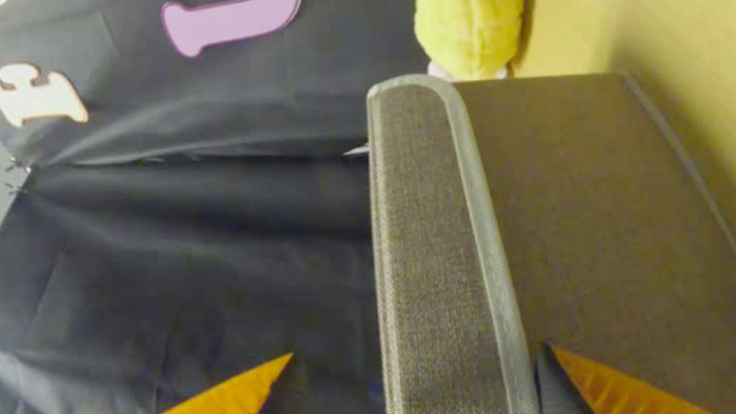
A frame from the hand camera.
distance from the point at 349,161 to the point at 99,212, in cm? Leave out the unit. 66.5
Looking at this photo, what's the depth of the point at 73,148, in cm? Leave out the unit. 118.7
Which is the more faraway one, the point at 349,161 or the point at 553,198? point at 349,161
